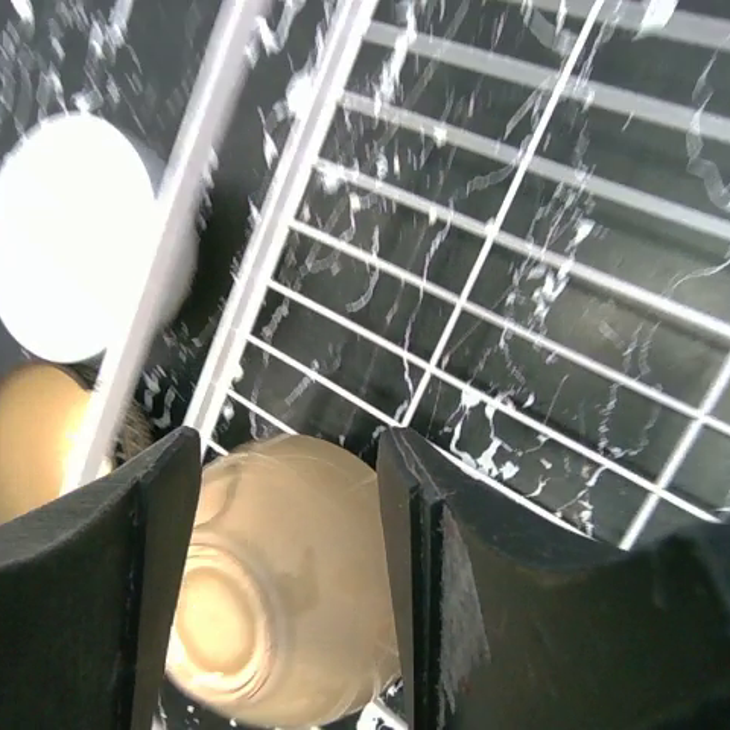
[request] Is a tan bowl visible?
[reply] Yes
